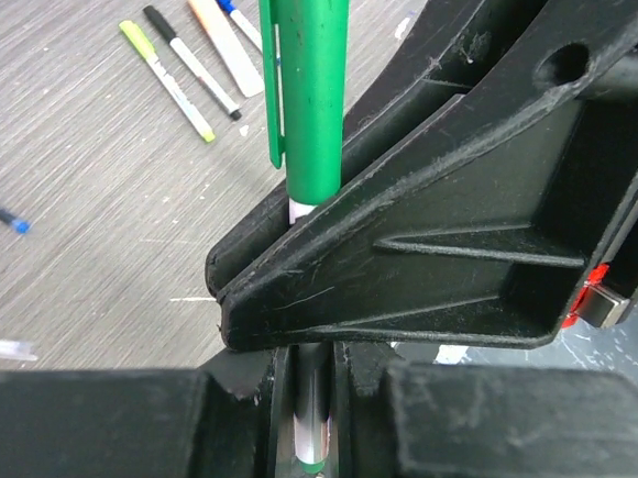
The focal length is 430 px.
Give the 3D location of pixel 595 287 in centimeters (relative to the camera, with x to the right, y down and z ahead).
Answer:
(6.9, 1.2, 10.7)

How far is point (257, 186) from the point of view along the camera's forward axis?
1.423 feet

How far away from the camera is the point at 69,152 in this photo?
0.39 meters

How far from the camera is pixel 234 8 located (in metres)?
0.45

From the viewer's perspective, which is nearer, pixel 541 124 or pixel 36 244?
pixel 541 124

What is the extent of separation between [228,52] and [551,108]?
1.373ft

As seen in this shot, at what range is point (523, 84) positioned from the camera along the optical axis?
0.246ft

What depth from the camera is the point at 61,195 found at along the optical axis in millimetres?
383

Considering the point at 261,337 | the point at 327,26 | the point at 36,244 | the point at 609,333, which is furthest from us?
the point at 609,333

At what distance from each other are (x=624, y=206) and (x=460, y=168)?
3.5 cm

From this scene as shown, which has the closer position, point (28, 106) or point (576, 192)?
point (576, 192)

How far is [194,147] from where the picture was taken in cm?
42.3

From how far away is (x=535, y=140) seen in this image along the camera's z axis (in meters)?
0.09

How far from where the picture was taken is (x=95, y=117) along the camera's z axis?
1.322 feet

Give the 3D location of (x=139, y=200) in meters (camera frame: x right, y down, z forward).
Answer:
(-0.168, -0.036, 0.401)

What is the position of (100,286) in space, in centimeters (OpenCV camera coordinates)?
(-19.4, 4.2, 37.9)

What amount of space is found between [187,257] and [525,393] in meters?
0.40

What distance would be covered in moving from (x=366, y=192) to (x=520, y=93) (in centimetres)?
3.1

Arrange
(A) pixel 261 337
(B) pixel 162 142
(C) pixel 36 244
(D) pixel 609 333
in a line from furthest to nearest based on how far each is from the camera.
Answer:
(D) pixel 609 333 → (B) pixel 162 142 → (C) pixel 36 244 → (A) pixel 261 337

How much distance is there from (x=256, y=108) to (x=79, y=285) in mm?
240

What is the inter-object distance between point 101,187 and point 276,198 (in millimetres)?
357

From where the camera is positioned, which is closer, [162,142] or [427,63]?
[427,63]

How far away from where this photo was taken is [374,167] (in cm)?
8.5
